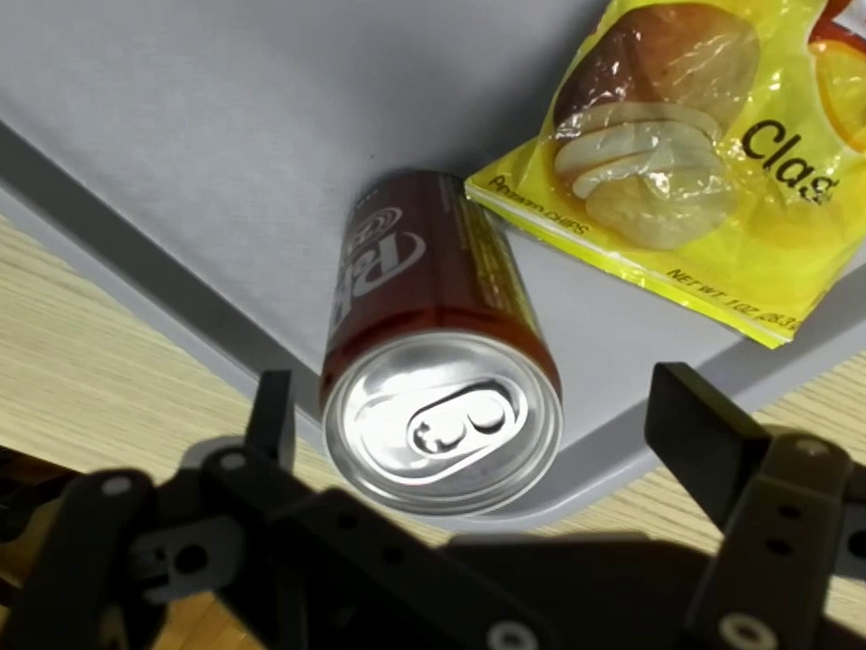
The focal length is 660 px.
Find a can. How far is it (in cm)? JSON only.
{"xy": [439, 398], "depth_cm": 14.5}
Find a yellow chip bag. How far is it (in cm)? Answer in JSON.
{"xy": [713, 165], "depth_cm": 16.9}
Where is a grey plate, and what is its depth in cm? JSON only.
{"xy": [223, 111], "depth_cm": 21.8}
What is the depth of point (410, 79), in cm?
20.9
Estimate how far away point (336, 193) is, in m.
0.231
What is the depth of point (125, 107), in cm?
22.0
